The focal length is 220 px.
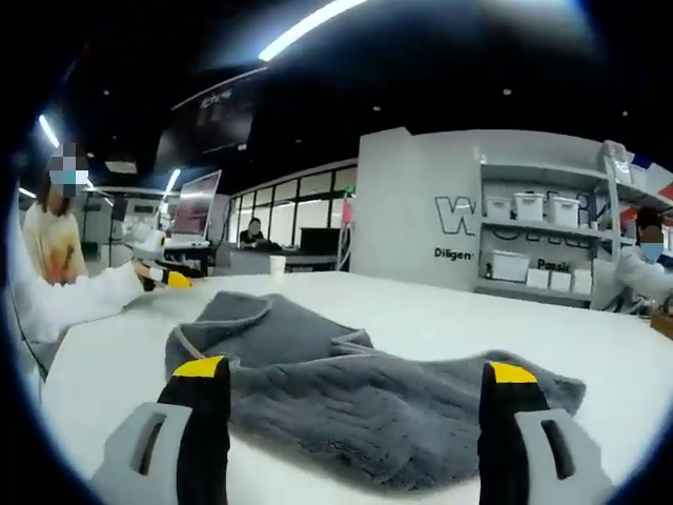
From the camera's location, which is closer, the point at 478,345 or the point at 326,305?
the point at 478,345

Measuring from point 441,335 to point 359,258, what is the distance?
2724mm

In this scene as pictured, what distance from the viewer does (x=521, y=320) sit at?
1.475 ft

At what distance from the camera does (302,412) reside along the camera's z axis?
0.463 ft

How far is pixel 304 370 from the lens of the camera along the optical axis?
0.585ft

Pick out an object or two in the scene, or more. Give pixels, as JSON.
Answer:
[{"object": "sleeve", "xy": [63, 305]}, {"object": "yellow shirt", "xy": [47, 242]}]

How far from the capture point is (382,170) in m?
2.87

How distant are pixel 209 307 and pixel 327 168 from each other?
433.4 cm

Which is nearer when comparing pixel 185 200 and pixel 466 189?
pixel 185 200

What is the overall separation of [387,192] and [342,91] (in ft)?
4.80

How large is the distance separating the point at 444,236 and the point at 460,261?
0.36 m

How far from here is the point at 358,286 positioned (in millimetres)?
846

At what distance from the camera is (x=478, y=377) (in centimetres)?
21.0

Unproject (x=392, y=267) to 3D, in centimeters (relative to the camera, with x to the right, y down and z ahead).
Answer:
(56.9, 5.3, 284.4)

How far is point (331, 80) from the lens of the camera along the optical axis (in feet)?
5.95

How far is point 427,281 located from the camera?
2.62 metres

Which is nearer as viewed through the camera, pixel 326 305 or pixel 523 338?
pixel 523 338

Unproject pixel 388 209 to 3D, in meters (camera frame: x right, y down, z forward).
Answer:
(0.525, -0.709, 2.847)
